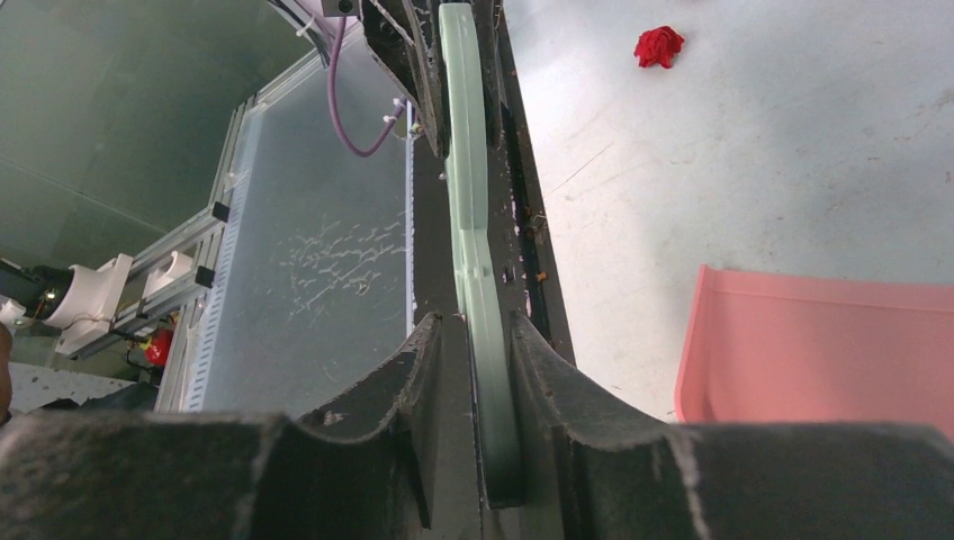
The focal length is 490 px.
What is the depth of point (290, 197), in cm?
69.1
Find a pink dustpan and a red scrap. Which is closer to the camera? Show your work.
Pink dustpan: at (809, 349), depth ≈ 27.7 cm
Red scrap: at (660, 42), depth ≈ 40.7 cm
Depths: 27.7 < 40.7
Closer: pink dustpan
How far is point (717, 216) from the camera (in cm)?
34.2
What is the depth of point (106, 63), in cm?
122.6
